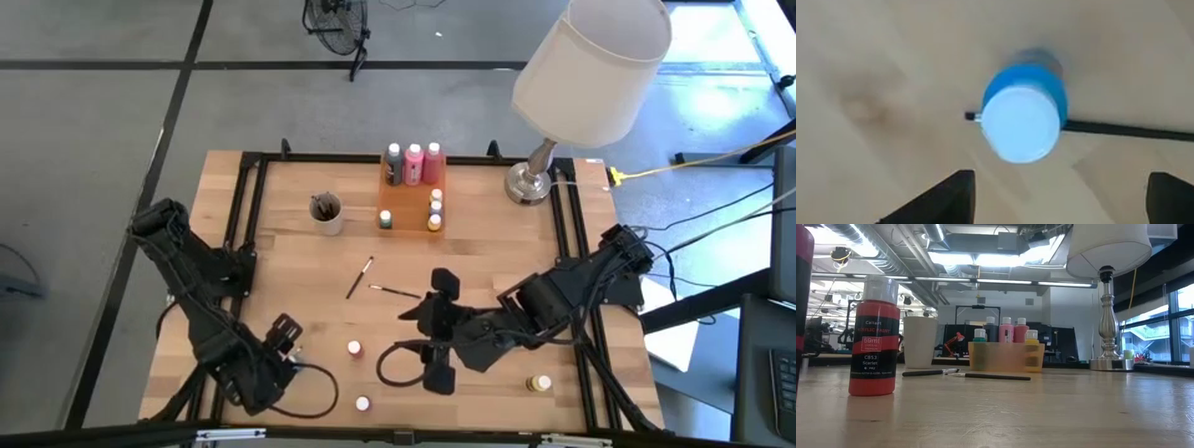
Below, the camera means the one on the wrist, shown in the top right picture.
Operator: Checking: how far is the thin brush at (1136, 133) from my camera right now? Tell me briefly.
Robot: Depth: 9.3 inches.
Operator: Checking: how far is the spot at pixel (1017, 38) from my camera right now? Tell me briefly.
Robot: Depth: 9.3 inches.
Operator: Checking: how far is the blue white-capped pot at (1024, 118) from my camera right now? Tell me briefly.
Robot: Depth: 5.6 inches.
